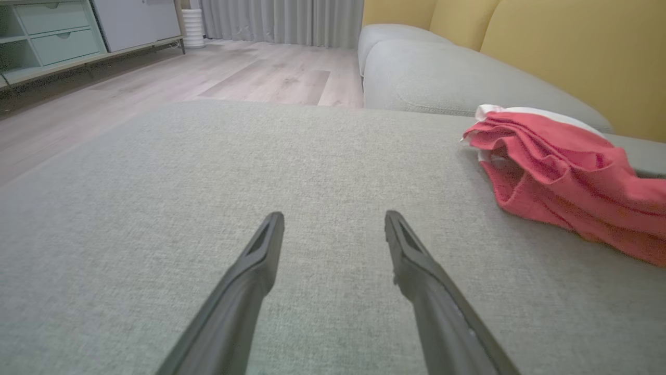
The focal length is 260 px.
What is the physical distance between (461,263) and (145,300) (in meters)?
0.192

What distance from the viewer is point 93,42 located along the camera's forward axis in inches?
59.04

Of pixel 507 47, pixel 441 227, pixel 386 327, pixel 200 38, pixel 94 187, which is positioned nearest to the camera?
pixel 386 327

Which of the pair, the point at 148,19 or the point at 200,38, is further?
the point at 200,38

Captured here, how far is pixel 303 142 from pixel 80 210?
0.198 meters

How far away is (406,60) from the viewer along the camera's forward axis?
2.756ft

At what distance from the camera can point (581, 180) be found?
15.9 centimetres

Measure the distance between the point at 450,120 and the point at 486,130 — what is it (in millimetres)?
148

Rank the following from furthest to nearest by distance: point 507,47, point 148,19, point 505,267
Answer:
point 148,19, point 507,47, point 505,267

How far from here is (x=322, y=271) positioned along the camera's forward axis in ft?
0.518

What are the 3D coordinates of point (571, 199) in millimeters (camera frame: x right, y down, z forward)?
(156, 0, 161)

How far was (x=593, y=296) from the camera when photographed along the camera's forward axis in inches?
5.92

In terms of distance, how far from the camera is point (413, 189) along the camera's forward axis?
0.219 meters

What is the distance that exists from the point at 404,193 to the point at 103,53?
7.457 feet

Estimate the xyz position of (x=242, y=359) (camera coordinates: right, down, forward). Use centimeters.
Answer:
(-2.3, 4.0, 6.3)

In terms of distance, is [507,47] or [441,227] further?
[507,47]

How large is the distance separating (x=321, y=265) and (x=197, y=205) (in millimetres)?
109

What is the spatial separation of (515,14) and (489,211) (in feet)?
4.544

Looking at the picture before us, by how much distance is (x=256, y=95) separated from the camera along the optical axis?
5.050 ft

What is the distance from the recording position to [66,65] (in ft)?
4.492

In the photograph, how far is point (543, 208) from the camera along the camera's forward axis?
0.183 metres

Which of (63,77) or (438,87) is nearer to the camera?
(438,87)

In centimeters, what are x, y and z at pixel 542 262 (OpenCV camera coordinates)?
(14.0, 4.3, 16.7)
